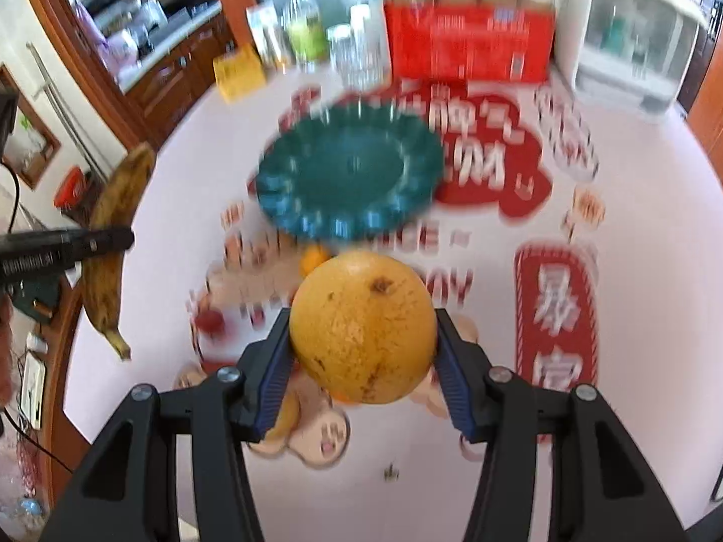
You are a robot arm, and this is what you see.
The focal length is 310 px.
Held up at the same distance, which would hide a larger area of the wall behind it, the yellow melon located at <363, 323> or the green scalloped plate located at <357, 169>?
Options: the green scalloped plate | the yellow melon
the green scalloped plate
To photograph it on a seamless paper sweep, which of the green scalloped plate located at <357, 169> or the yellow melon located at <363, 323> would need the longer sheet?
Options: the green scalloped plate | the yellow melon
the green scalloped plate
